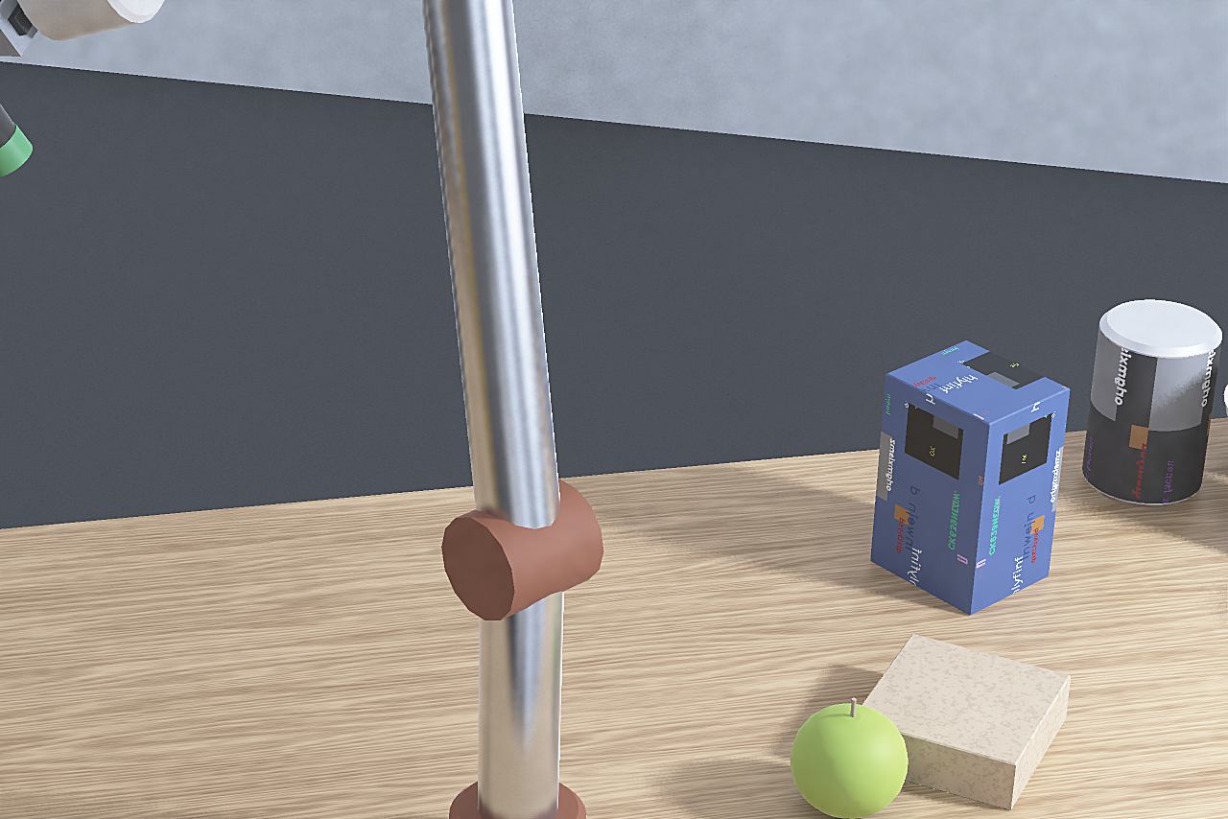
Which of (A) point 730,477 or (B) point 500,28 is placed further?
(A) point 730,477

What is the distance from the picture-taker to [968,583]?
1.693 metres

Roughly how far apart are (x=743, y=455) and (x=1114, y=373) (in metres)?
1.838

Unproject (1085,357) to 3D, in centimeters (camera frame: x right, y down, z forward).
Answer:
(61.9, -6.9, 388.3)

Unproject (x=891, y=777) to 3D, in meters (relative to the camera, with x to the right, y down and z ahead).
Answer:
(0.141, 0.186, 1.498)

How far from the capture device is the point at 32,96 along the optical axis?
457.1 centimetres

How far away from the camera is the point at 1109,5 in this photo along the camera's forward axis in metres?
4.319

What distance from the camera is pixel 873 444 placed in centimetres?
365.3

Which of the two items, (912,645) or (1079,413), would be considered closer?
(912,645)

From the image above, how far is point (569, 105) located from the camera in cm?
455.0

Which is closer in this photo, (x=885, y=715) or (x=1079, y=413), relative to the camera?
(x=885, y=715)

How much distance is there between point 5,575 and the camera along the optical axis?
1.708 meters

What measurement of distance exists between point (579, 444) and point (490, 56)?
2.349 metres

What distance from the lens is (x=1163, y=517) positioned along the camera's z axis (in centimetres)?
180.9

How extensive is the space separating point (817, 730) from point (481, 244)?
1.121 ft

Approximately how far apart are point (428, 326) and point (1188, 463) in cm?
218.5

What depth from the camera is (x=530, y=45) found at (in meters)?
4.516
